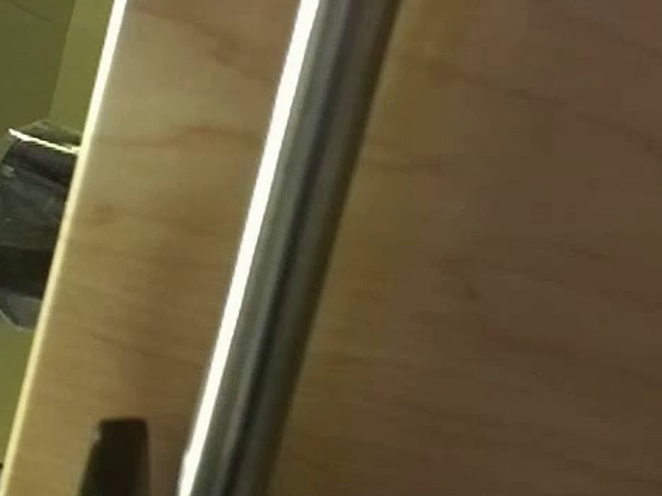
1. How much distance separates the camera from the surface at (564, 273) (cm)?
15.8 cm
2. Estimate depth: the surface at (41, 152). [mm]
700 mm
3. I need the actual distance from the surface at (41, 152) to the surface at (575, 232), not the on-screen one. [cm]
59.4 cm
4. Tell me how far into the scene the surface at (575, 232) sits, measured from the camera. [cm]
15.8 cm
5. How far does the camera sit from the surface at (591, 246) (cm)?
15.8 cm
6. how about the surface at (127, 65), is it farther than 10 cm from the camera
Yes
